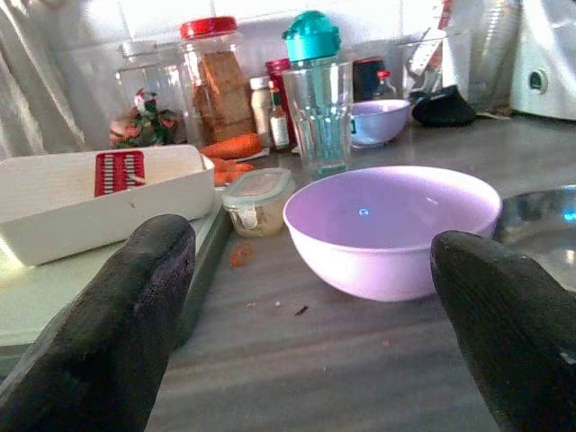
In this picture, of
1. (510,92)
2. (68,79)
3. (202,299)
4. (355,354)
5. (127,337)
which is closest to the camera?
(127,337)

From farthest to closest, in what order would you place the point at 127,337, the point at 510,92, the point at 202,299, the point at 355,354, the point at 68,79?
the point at 68,79
the point at 510,92
the point at 202,299
the point at 355,354
the point at 127,337

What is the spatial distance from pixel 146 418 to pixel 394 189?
0.870 feet

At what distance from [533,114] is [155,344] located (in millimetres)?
762

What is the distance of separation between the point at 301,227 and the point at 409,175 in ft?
0.35

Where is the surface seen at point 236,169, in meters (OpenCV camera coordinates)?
(-0.082, -0.065, 0.528)

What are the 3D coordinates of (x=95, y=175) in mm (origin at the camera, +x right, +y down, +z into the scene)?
(-205, -41, 376)

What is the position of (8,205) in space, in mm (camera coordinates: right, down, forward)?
(-258, -8, 327)

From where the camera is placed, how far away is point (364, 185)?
0.31 m

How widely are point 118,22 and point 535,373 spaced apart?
88.3 cm

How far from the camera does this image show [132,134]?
62.3 centimetres

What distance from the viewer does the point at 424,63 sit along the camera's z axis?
68.8cm

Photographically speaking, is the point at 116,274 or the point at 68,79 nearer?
the point at 116,274

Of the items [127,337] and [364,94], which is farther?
[364,94]

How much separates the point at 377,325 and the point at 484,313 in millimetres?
164

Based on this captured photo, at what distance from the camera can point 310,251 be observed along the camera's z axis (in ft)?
0.73

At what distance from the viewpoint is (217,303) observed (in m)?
0.28

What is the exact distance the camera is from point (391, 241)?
0.28 metres

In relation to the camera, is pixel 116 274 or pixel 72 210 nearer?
pixel 116 274

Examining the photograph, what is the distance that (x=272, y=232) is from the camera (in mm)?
361

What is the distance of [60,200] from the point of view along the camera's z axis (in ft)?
1.12

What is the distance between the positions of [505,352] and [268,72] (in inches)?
27.84

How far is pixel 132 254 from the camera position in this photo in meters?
0.07
